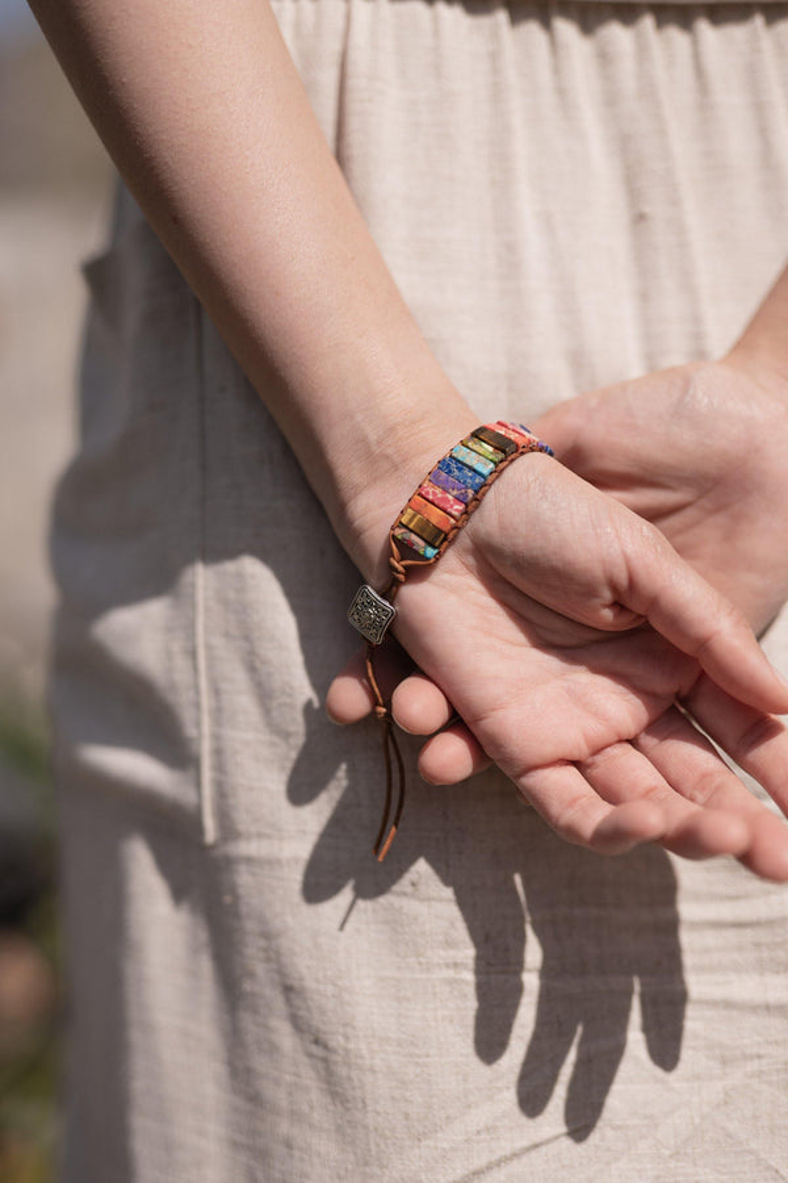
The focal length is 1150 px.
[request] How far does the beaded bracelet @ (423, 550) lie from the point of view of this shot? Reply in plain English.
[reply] 12.9 inches, roughly.
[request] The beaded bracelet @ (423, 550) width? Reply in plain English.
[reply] 0.5 inches, roughly.
